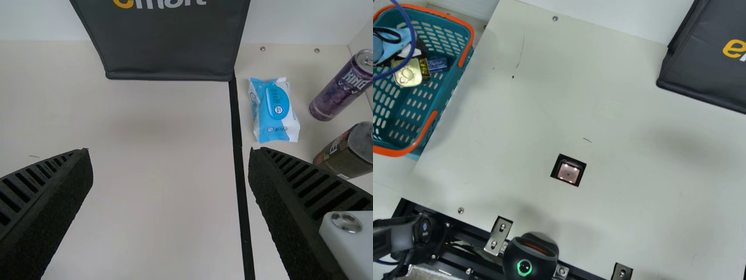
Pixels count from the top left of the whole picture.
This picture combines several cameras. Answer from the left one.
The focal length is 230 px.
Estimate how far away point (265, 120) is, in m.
0.44
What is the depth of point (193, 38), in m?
0.44
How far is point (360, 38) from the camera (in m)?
0.56
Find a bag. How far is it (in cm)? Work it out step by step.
Location: (163, 46)
Edges: (92, 40), (240, 40)
Span in the image = 240 - 92 = 148 px
Actual span ≈ 29.1 cm
Distance = focal length × actual span / span in the image = 230 × 29.1 / 148 = 45.2 cm
